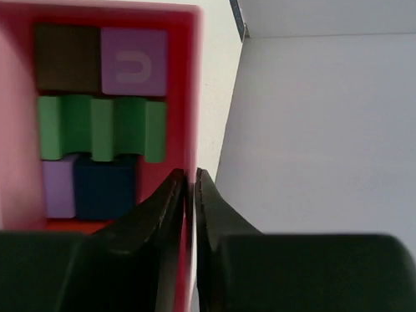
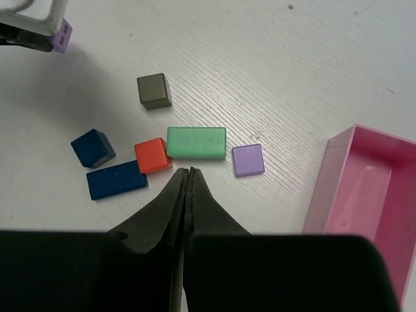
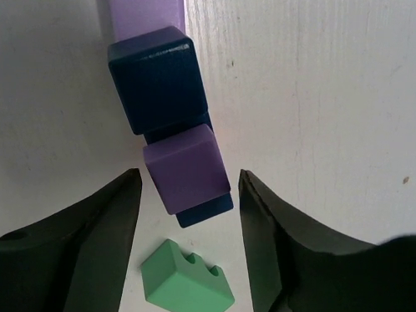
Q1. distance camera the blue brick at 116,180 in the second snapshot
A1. Along the camera's viewing axis, the blue brick at 116,180 in the second snapshot is 34.0 cm out.

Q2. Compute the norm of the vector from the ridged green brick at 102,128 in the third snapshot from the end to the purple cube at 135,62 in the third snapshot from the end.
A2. Between the ridged green brick at 102,128 in the third snapshot from the end and the purple cube at 135,62 in the third snapshot from the end, the distance is 3.3 cm.

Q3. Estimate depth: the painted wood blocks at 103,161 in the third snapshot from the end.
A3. Looking through the camera, the painted wood blocks at 103,161 in the third snapshot from the end is about 15.1 cm away.

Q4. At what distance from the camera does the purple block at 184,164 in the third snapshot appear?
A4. The purple block at 184,164 in the third snapshot sits 13.2 cm from the camera.

